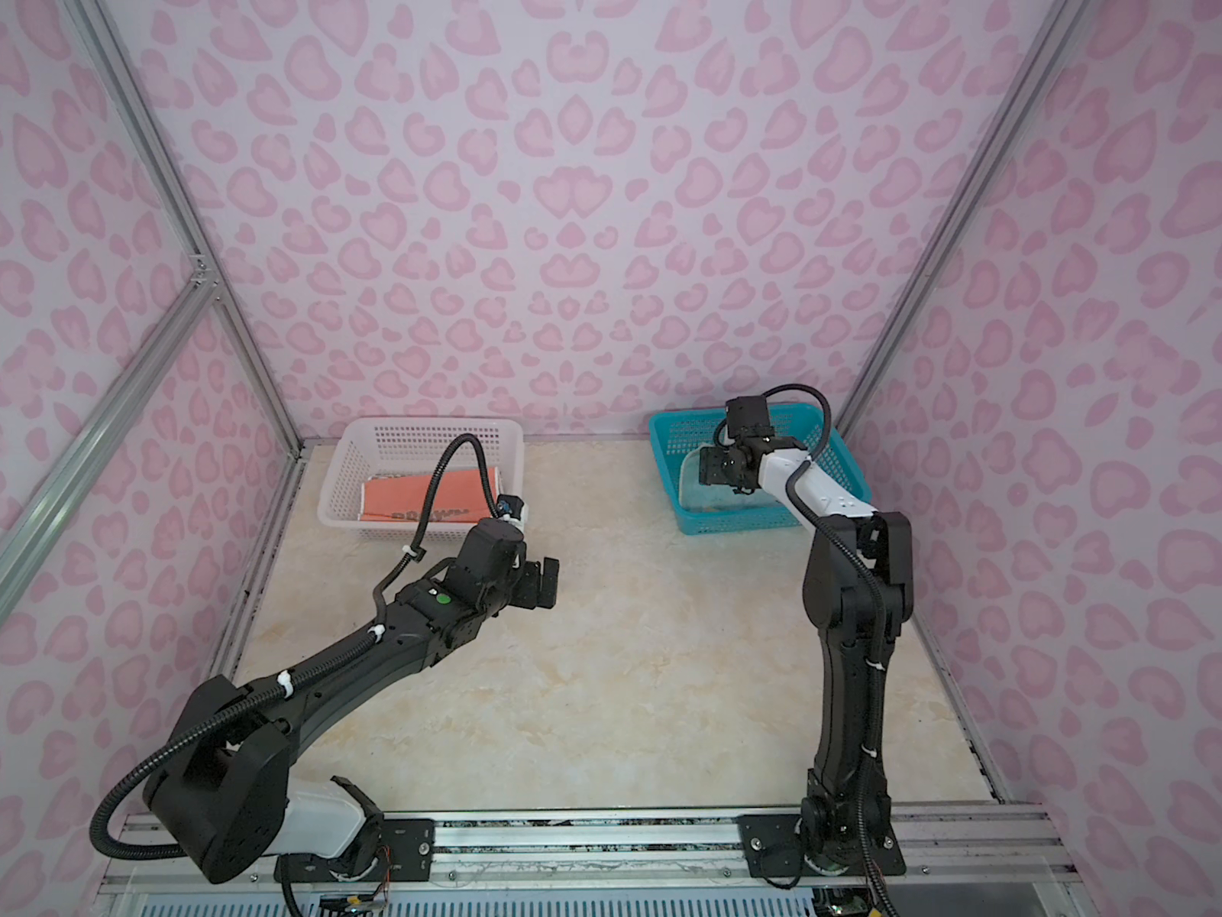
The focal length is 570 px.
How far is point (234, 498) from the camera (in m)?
1.063
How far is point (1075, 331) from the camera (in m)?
0.732
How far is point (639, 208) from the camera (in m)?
0.907
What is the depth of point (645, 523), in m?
1.096
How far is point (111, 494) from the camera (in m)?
0.765
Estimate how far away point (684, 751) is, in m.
0.833
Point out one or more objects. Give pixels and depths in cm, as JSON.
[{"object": "aluminium frame diagonal bar", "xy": [198, 289], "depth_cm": 90.4}, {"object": "aluminium base rail", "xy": [951, 859], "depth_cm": 74.3}]
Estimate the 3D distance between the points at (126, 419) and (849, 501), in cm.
89.5
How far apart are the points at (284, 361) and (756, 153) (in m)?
0.895
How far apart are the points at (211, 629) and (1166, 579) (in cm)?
131.9
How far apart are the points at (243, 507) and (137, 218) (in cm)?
50.3
